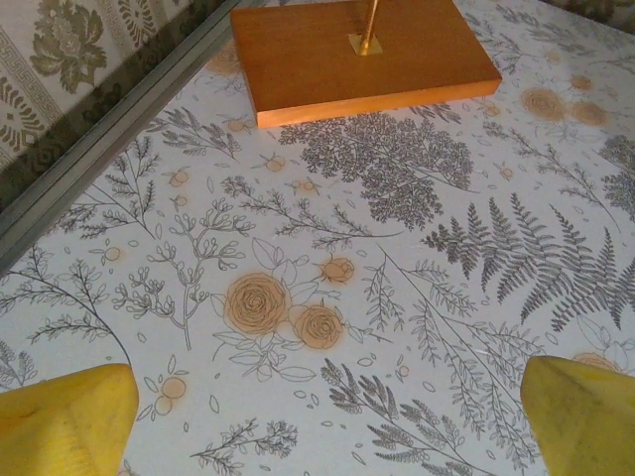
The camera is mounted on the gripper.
how far away is pixel (297, 139) from the camera in this shot

30.0cm

Could you estimate how much farther pixel (344, 231) is from the camera than pixel (193, 385)?

5.2cm

How far into the scene is pixel (50, 114), counting from the camera?

30.8cm

Taking 30cm as the threshold, is pixel (364, 385) beyond it from the camera?

no

